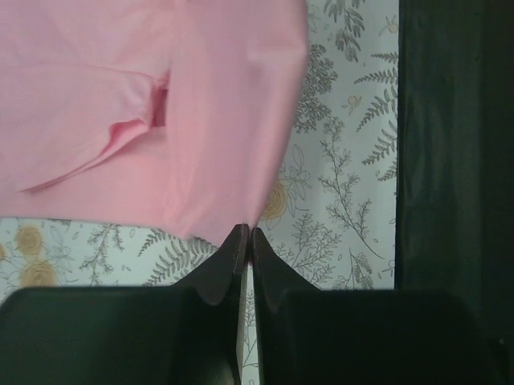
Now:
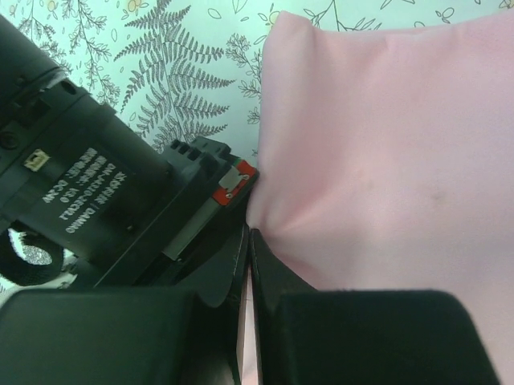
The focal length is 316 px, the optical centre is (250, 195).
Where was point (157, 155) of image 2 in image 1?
moved
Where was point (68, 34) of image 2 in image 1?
out of view
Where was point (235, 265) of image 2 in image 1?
on the gripper
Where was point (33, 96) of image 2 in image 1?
out of view
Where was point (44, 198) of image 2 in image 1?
out of view
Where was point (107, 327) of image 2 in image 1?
on the gripper
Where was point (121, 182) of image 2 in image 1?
out of view
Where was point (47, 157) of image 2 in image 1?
out of view
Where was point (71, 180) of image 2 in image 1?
out of view
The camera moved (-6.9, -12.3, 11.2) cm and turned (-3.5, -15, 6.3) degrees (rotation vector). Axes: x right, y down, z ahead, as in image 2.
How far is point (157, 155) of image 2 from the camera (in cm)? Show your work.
Match in image 1: it moved, so can't triangulate
Estimated depth ≈ 13.8 cm
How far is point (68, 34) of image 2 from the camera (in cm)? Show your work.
Match in image 1: out of view, so can't triangulate
Estimated depth ≈ 27.2 cm
